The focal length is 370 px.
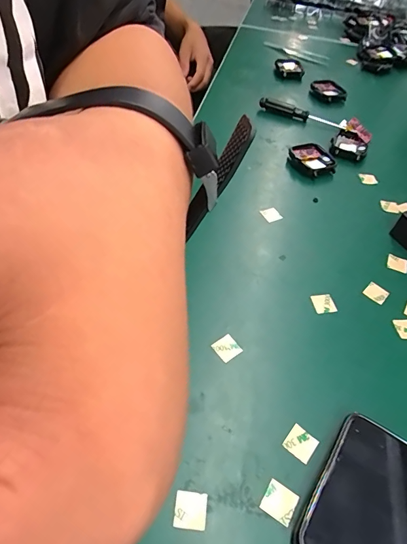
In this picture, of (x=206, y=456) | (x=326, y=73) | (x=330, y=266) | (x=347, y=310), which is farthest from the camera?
(x=326, y=73)

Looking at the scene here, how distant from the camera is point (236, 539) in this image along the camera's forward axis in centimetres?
17.6

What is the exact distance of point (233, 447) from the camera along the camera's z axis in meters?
0.203

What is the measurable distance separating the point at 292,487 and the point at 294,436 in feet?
0.084

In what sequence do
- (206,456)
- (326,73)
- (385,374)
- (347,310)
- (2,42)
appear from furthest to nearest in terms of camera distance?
(326,73) → (347,310) → (385,374) → (206,456) → (2,42)

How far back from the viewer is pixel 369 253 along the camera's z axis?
31.2cm

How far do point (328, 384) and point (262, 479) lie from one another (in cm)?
6.9

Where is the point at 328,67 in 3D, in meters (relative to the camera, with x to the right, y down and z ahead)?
(0.186, -0.304, 0.546)

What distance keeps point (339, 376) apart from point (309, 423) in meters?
0.037

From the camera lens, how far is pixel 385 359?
0.802 feet

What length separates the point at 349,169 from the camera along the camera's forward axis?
386mm

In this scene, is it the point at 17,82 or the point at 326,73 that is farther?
the point at 326,73

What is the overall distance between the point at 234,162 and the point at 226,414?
0.152 m

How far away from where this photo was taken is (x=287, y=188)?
0.360 metres

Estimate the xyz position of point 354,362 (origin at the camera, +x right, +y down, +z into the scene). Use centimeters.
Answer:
(9.7, 5.8, 24.0)

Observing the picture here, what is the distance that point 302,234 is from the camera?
318mm

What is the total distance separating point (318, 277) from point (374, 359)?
72 mm

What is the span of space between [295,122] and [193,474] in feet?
1.285

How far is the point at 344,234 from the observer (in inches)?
12.81

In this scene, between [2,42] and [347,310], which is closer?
[2,42]

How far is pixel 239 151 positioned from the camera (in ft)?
0.380

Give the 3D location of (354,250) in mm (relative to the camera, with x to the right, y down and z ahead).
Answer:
(129, -19, 315)

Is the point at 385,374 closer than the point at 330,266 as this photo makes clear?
Yes
